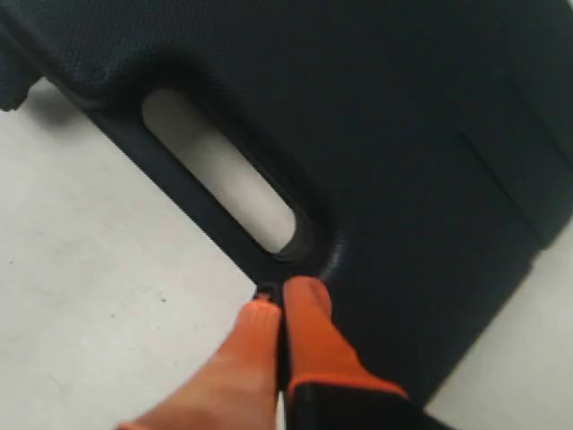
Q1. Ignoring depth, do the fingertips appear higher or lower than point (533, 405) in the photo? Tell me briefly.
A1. In the photo, the fingertips appear higher than point (533, 405).

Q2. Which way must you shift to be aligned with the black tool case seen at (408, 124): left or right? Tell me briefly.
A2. Right.

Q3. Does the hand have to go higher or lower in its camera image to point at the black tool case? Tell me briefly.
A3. Move up in the image.

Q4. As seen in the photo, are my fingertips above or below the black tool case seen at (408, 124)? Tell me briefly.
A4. In the photo, the fingertips are below the black tool case seen at (408, 124).

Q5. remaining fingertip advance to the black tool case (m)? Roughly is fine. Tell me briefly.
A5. It's 0.10 metres.

